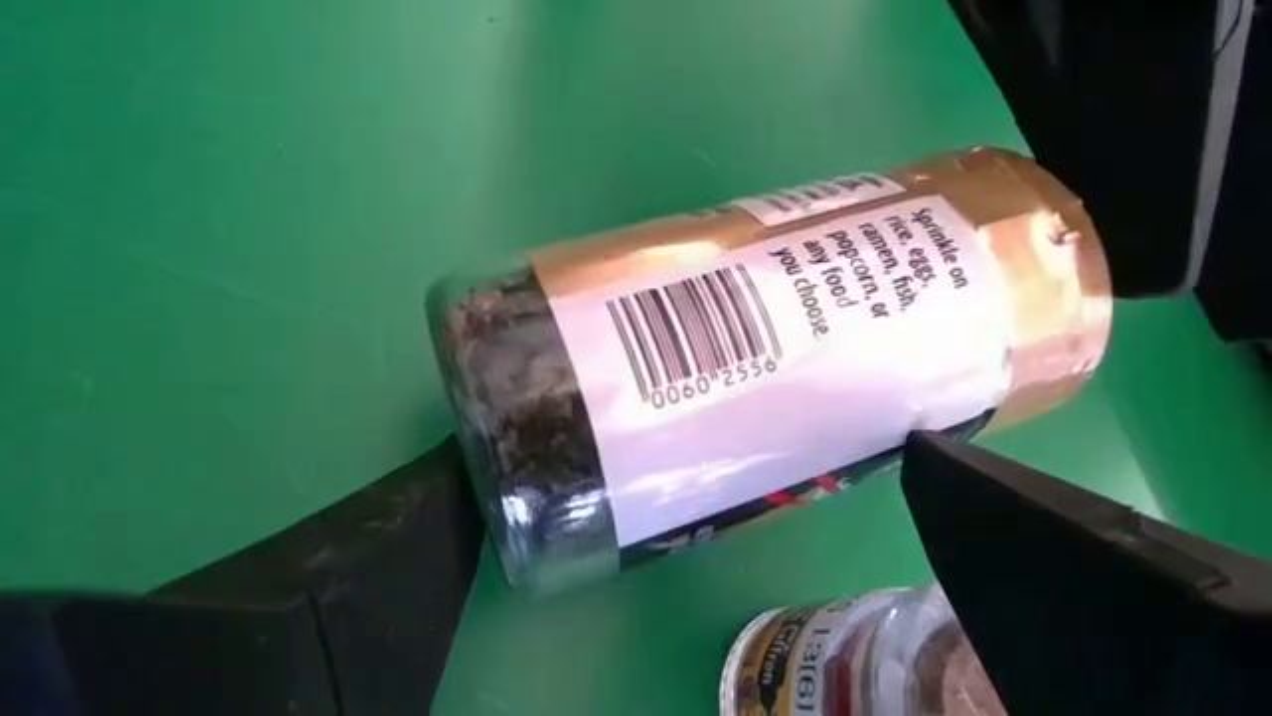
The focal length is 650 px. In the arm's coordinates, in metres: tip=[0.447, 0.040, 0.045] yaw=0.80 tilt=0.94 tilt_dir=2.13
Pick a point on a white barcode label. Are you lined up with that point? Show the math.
White barcode label: at (764, 358)
Spot straight below the gripper: (695, 466)
Offset right in the picture ≈ 0.001 m
Offset up in the picture ≈ 0.008 m
Picture right, in the arm's axes = (cos(yaw), sin(yaw)) = (cos(0.80), sin(0.80)) = (0.697, 0.717)
Picture up, in the arm's axes = (-sin(yaw), cos(yaw)) = (-0.717, 0.697)
Move = offset right × picture right + offset up × picture up = 0.001 × (0.697, 0.717) + 0.008 × (-0.717, 0.697) = (-0.005, 0.006) m
New position = tip + move = (0.447, 0.040) + (-0.005, 0.006) = (0.442, 0.046) m
Length of the move = √((-0.005)² + 0.006²) = 0.008 m
Lined up (within 0.02 m)? 0.008 < 0.02, so yes
